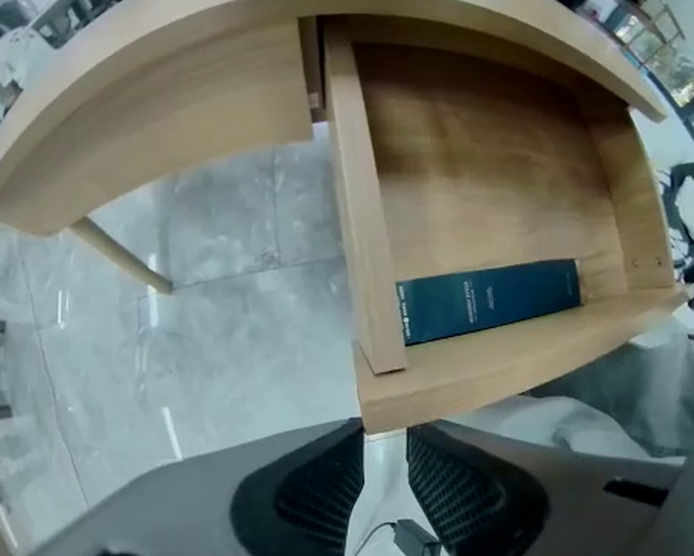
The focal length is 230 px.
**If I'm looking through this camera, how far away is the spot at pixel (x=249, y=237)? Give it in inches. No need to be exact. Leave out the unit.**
20

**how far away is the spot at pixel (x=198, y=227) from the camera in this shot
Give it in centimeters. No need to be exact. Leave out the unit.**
52

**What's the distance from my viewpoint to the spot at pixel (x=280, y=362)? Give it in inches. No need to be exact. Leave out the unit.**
18

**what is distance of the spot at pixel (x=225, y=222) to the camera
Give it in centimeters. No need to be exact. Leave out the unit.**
52

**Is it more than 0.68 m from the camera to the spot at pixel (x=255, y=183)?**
No

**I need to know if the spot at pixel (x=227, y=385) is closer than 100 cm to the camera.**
Yes

